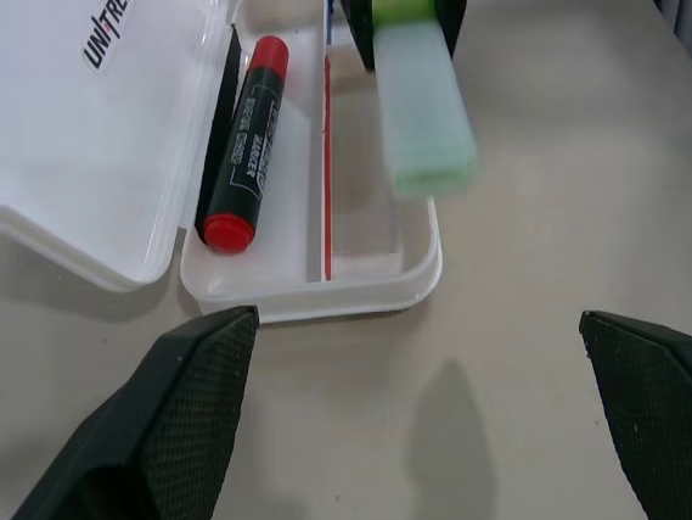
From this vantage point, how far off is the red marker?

18 centimeters

